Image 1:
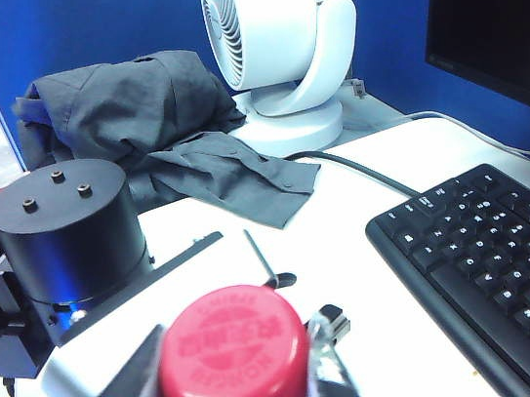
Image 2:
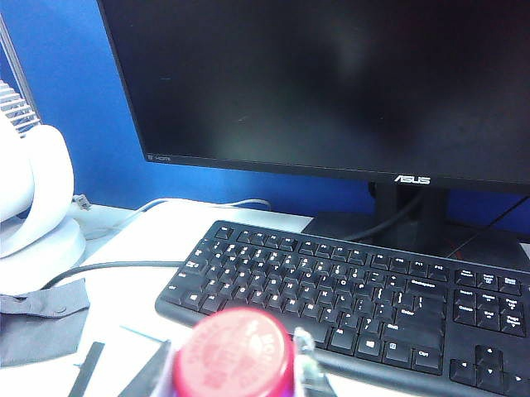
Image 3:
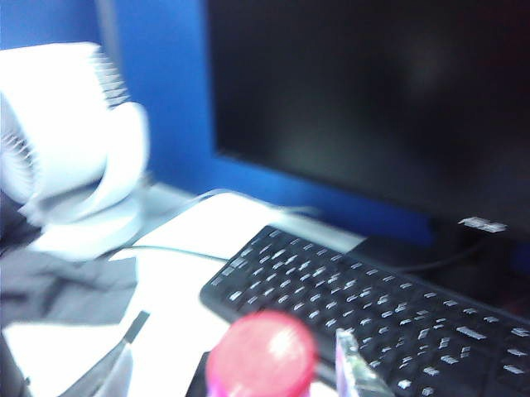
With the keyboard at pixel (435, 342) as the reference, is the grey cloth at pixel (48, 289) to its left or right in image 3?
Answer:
Left.
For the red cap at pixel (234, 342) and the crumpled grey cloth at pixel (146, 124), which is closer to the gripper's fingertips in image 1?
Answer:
The red cap.
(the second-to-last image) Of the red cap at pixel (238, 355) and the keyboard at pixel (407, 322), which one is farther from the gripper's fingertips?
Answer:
The keyboard.
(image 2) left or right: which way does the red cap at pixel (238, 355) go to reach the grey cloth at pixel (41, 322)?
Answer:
Left.
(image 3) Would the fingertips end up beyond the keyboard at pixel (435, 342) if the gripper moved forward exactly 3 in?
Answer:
No.
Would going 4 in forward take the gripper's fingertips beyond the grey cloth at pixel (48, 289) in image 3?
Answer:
No.
